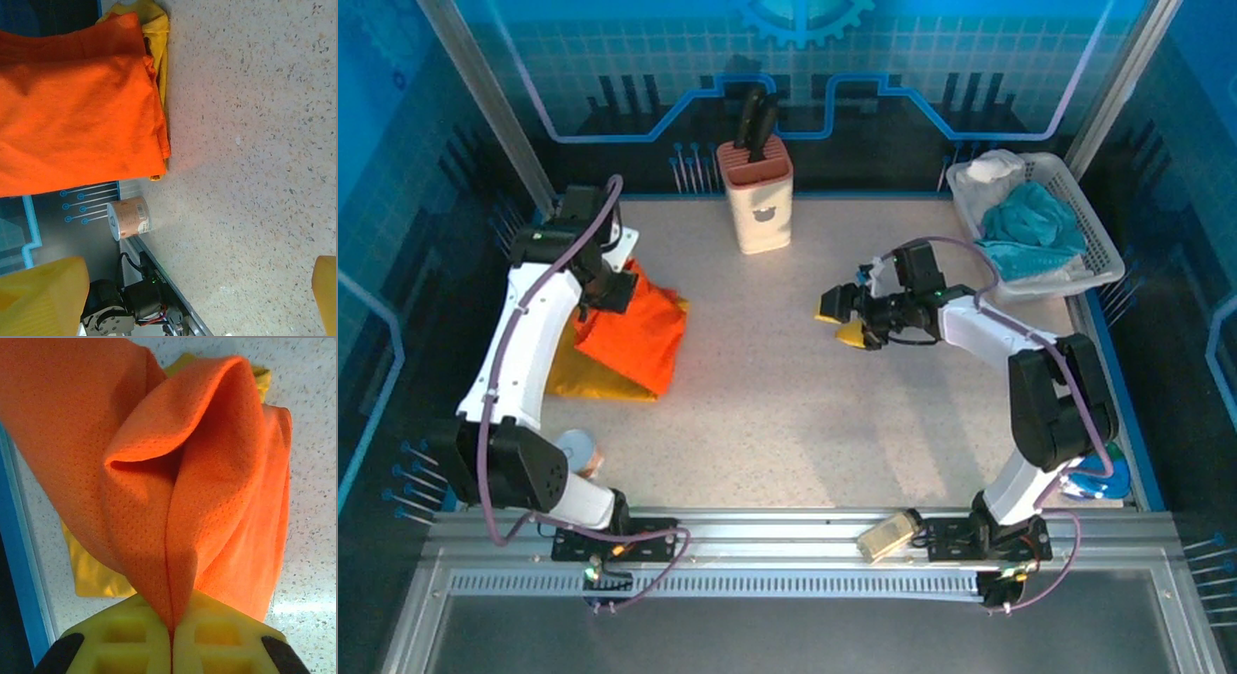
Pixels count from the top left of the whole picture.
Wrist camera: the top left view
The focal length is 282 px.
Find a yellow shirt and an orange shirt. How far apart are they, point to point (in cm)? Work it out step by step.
Yellow shirt: at (156, 34), depth ≈ 34.1 cm
Orange shirt: at (64, 128), depth ≈ 34.0 cm
Difference in the image plane ≈ 15.9 cm
Depth difference = 34.1 − 34.0 = 0.1 cm
Distance = √(difference in the image plane² + depth difference²) = √(15.9² + 0.1²) = 15.9 cm
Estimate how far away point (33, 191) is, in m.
0.368
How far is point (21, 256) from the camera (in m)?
0.690
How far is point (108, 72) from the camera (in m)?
0.326
